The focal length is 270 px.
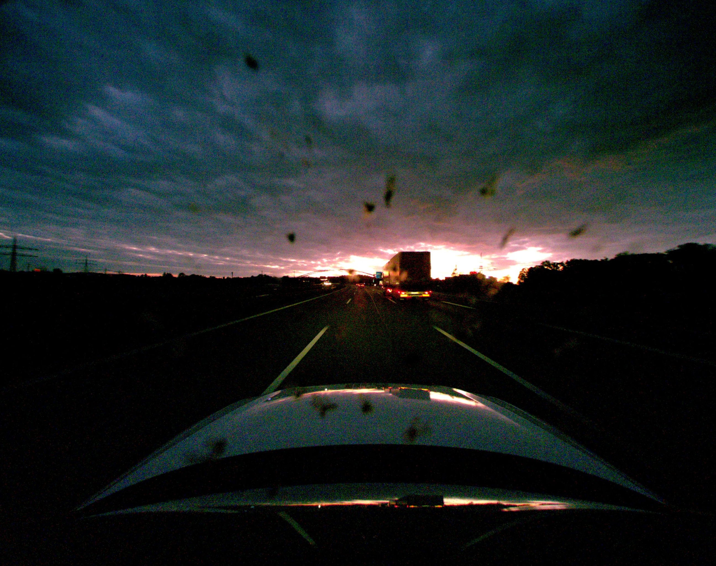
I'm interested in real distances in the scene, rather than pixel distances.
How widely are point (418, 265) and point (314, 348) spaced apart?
1521 cm

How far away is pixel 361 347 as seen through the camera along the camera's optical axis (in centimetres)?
628

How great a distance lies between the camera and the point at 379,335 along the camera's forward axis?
7661mm

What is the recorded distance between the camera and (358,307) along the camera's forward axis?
16.5m

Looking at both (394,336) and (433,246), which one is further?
(433,246)

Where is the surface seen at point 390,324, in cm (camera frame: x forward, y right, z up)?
(959, 100, -152)

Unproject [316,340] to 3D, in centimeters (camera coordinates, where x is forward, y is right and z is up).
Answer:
(706, -123, -153)

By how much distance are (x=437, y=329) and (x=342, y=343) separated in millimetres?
3340

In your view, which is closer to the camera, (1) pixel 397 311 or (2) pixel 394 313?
(2) pixel 394 313

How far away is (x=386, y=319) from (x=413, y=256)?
10211mm

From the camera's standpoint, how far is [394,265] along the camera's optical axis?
24.3 metres

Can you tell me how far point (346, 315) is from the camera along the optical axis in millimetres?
12494

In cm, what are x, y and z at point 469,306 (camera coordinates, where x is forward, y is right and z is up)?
(1633, 646, -148)

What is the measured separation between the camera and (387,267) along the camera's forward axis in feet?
101

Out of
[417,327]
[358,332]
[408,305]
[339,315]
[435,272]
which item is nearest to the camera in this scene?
[358,332]

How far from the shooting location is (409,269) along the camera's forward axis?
65.9 feet

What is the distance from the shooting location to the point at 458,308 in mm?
15188

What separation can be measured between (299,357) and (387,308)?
10.4 metres

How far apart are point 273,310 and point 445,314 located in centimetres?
924

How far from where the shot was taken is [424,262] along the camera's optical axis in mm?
20120

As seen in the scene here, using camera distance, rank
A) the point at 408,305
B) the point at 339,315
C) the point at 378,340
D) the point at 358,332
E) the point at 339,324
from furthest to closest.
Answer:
the point at 408,305 > the point at 339,315 > the point at 339,324 > the point at 358,332 > the point at 378,340

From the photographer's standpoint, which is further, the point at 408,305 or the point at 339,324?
the point at 408,305

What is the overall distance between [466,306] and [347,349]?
40.3ft
